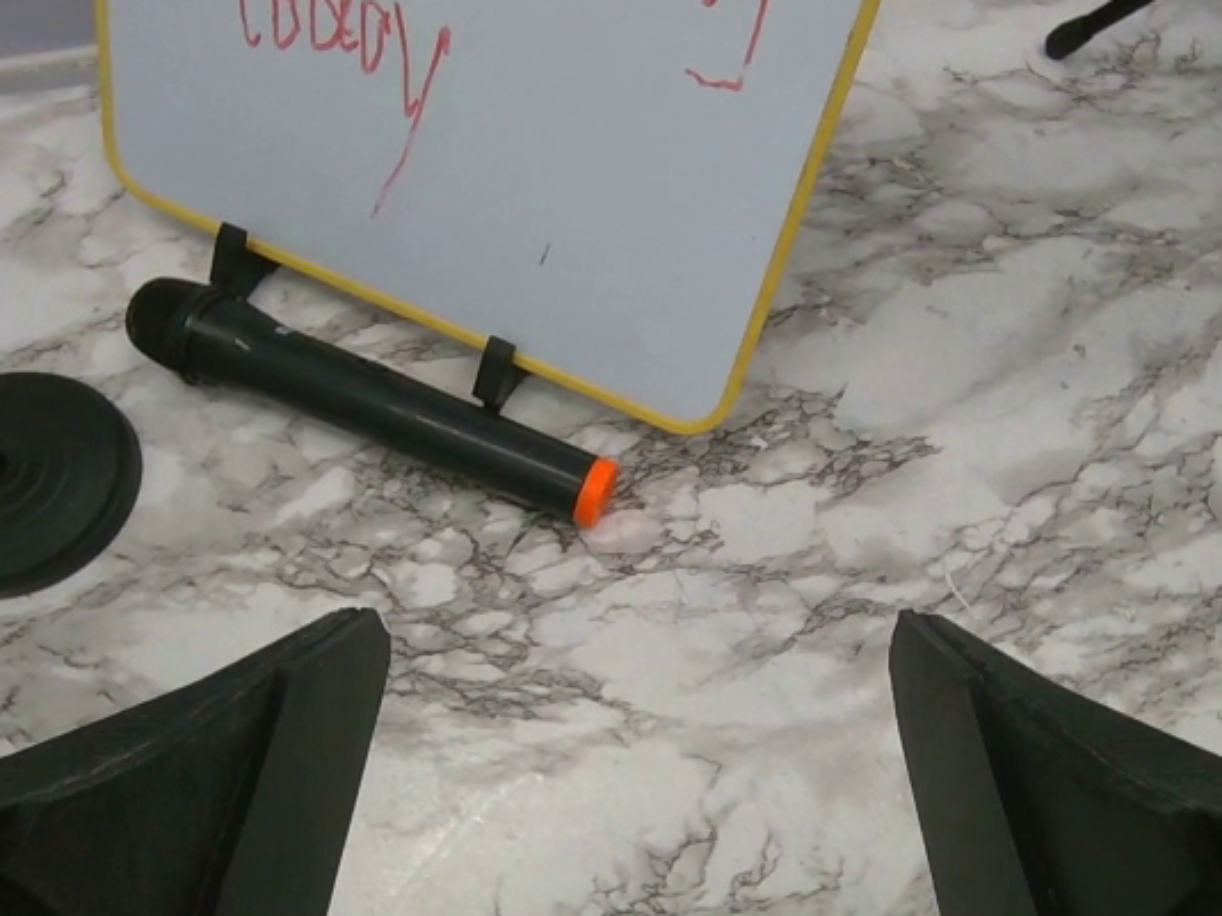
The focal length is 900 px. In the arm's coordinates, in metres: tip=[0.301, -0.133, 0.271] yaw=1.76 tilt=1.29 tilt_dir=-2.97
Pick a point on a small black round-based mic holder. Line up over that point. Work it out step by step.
Small black round-based mic holder: pixel (37, 451)
Going straight down, the gripper lands at: (633, 805)
Gap right in the picture ~ -0.280 m
Gap up in the picture ~ 0.155 m
Picture right, in the arm's axes = (cos(yaw), sin(yaw)) = (cos(1.76), sin(1.76)) = (-0.188, 0.982)
Picture up, in the arm's axes = (-sin(yaw), cos(yaw)) = (-0.982, -0.188)
Move = gap right * picture right + gap up * picture up = -0.280 * (-0.188, 0.982) + 0.155 * (-0.982, -0.188) = (-0.100, -0.304) m
New position = tip + move = (0.301, -0.133) + (-0.100, -0.304) = (0.201, -0.437) m
Distance to move = sqrt((-0.100)**2 + (-0.304)**2) = 0.320 m
Lined up to begin with (within 0.02 m)? 0.320 >= 0.02, so no
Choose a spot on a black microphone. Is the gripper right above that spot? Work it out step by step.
Black microphone: pixel (199, 332)
Going straight down, the gripper lands at: (633, 805)
Gap right in the picture ~ -0.202 m
Gap up in the picture ~ 0.203 m
Picture right, in the arm's axes = (cos(yaw), sin(yaw)) = (cos(1.76), sin(1.76)) = (-0.188, 0.982)
Picture up, in the arm's axes = (-sin(yaw), cos(yaw)) = (-0.982, -0.188)
Move = gap right * picture right + gap up * picture up = -0.202 * (-0.188, 0.982) + 0.203 * (-0.982, -0.188) = (-0.161, -0.237) m
New position = tip + move = (0.301, -0.133) + (-0.161, -0.237) = (0.140, -0.370) m
Distance to move = sqrt((-0.161)**2 + (-0.237)**2) = 0.287 m
Lined up (within 0.02 m)? 0.287 >= 0.02, so no
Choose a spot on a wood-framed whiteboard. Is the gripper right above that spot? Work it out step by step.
Wood-framed whiteboard: pixel (556, 156)
Going straight down, the gripper lands at: (633, 805)
Gap right in the picture ~ -0.037 m
Gap up in the picture ~ 0.253 m
Picture right, in the arm's axes = (cos(yaw), sin(yaw)) = (cos(1.76), sin(1.76)) = (-0.188, 0.982)
Picture up, in the arm's axes = (-sin(yaw), cos(yaw)) = (-0.982, -0.188)
Move = gap right * picture right + gap up * picture up = -0.037 * (-0.188, 0.982) + 0.253 * (-0.982, -0.188) = (-0.241, -0.084) m
New position = tip + move = (0.301, -0.133) + (-0.241, -0.084) = (0.060, -0.217) m
Distance to move = sqrt((-0.241)**2 + (-0.084)**2) = 0.255 m
Lined up (within 0.02 m)? 0.255 >= 0.02, so no
